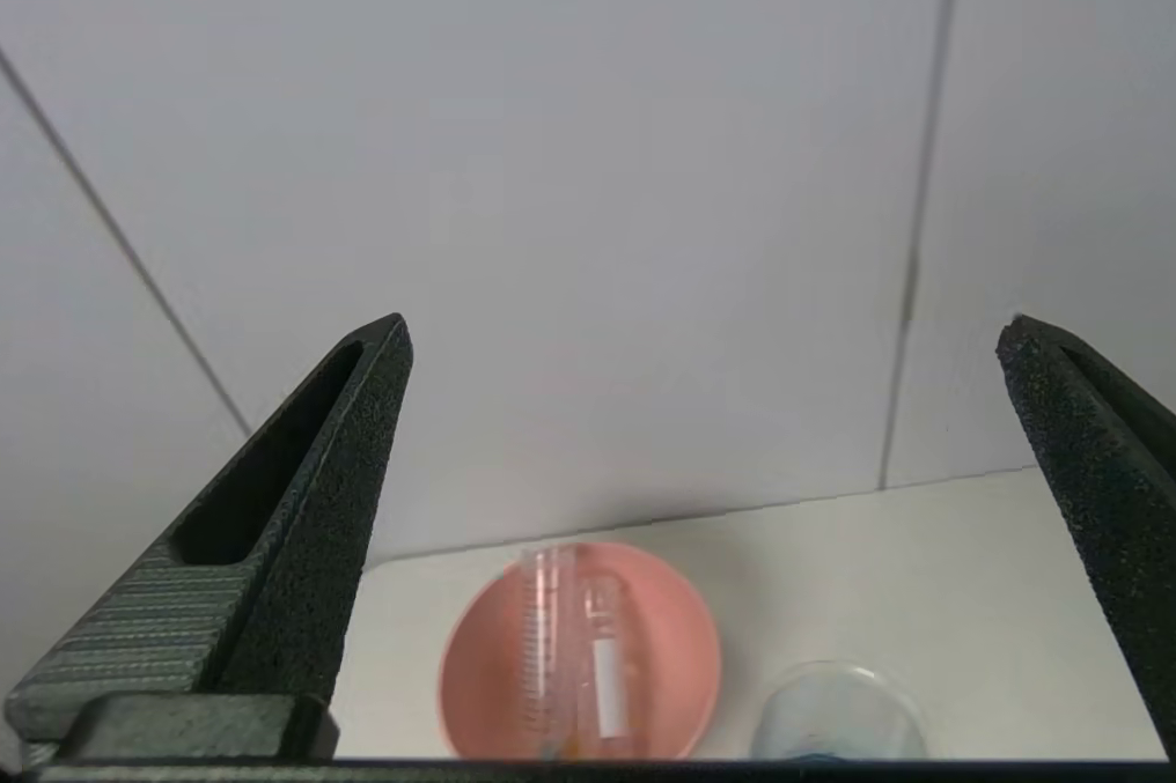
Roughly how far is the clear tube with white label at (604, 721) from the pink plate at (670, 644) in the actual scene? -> 6.2 cm
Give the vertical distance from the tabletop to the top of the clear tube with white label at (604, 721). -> 5.1 cm
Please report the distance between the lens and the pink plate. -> 44.4 cm
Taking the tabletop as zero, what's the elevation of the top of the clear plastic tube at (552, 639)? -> 7.3 cm
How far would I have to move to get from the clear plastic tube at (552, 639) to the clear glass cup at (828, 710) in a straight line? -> 16.9 cm
